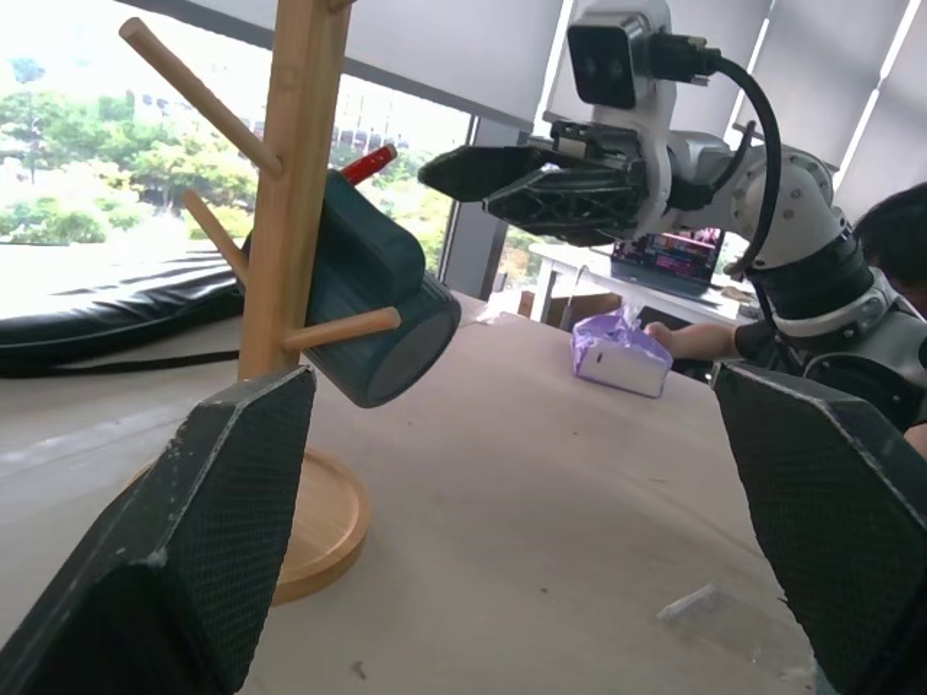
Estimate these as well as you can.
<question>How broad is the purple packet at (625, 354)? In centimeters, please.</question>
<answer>11.0</answer>
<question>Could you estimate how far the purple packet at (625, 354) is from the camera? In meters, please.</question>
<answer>0.619</answer>
